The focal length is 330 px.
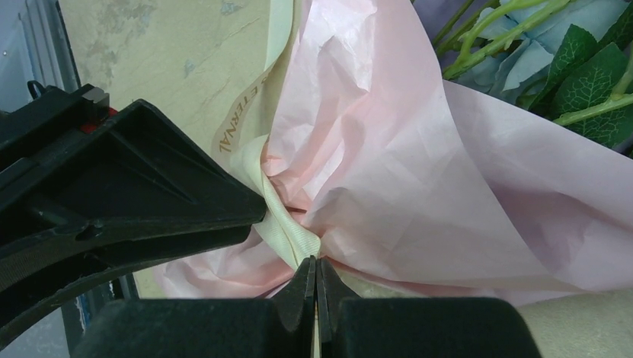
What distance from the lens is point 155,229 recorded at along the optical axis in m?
0.14

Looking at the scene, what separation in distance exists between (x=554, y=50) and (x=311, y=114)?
10.5 centimetres

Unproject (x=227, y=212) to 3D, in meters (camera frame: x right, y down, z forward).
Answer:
(-0.043, 0.016, 0.158)

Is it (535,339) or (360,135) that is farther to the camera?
(360,135)

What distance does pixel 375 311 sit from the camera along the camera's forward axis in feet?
0.11

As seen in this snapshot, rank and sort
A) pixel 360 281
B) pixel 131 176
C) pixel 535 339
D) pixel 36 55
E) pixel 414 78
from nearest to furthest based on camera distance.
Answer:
1. pixel 535 339
2. pixel 414 78
3. pixel 131 176
4. pixel 360 281
5. pixel 36 55

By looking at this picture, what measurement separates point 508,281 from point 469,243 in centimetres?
2.3

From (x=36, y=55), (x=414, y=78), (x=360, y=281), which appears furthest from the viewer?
(x=36, y=55)

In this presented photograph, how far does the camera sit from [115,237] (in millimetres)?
129

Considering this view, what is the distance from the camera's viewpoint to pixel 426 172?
11.9 cm

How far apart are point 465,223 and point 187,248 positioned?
0.423 ft

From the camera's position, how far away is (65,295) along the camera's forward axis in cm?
14.5

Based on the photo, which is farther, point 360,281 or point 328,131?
point 360,281

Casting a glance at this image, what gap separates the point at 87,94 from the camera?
142 millimetres

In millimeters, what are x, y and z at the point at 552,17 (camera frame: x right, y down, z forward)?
(96, -65, 132)

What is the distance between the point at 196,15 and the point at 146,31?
8.6 centimetres

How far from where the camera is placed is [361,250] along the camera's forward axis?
0.15 metres

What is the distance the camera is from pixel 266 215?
0.18m

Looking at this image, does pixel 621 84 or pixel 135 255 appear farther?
pixel 135 255

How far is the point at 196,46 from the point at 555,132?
31.7 centimetres

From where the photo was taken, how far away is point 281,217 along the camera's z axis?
6.50 inches

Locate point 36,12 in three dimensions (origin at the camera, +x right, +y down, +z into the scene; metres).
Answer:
(-0.447, -0.266, 0.534)

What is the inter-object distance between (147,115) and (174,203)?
4.4 cm
